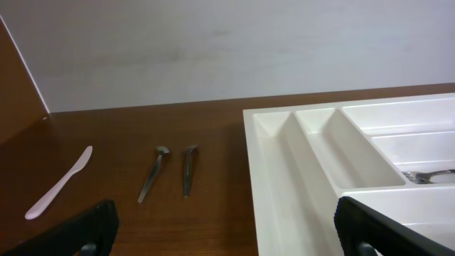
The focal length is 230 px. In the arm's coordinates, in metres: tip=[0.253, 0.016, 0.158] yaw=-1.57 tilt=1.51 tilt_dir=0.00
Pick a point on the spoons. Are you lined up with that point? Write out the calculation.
Spoons: pixel (155, 170)
Spot straight below the gripper: below the picture
Offset right in the picture ≈ -0.135 m
Offset up in the picture ≈ 0.232 m
Picture right, in the arm's axes = (cos(yaw), sin(yaw)) = (cos(-1.57), sin(-1.57)) = (0.001, -1.000)
Picture up, in the arm's axes = (-sin(yaw), cos(yaw)) = (1.000, 0.001)
Move = offset right · picture right + offset up · picture up = -0.135 · (0.001, -1.000) + 0.232 · (1.000, 0.001) = (0.232, 0.135) m
Goal = tip + move = (0.253, 0.016) + (0.232, 0.135) = (0.485, 0.151) m
Length of the move = √(0.232² + 0.135²) = 0.268 m
Lined up (within 0.02 m)? 0.268 ≥ 0.02, so no
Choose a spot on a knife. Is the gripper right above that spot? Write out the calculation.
Knife: pixel (59, 184)
Spot straight below the gripper: below the picture
Offset right in the picture ≈ -0.289 m
Offset up in the picture ≈ 0.212 m
Picture right, in the arm's axes = (cos(yaw), sin(yaw)) = (cos(-1.57), sin(-1.57)) = (0.001, -1.000)
Picture up, in the arm's axes = (-sin(yaw), cos(yaw)) = (1.000, 0.001)
Move = offset right · picture right + offset up · picture up = -0.289 · (0.001, -1.000) + 0.212 · (1.000, 0.001) = (0.212, 0.289) m
Goal = tip + move = (0.253, 0.016) + (0.212, 0.289) = (0.465, 0.305) m
Length of the move = √(0.212² + 0.289²) = 0.358 m
Lined up (within 0.02 m)? 0.358 ≥ 0.02, so no
